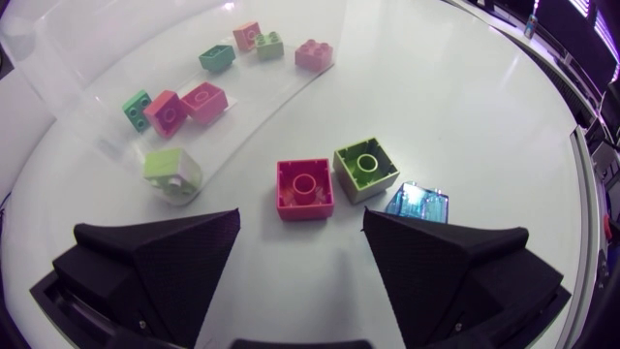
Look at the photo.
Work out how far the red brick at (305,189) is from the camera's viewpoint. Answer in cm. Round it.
Seen from the camera, the red brick at (305,189) lies at a depth of 13 cm.

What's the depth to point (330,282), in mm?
The camera is separated from point (330,282) by 113 mm.

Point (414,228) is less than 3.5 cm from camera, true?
no

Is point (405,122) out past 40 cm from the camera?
no

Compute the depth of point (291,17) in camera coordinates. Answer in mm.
Along the camera's viewing axis, point (291,17) is 133 mm out.

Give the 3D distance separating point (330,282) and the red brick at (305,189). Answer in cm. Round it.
A straight line from point (330,282) to the red brick at (305,189) would be 6 cm long.

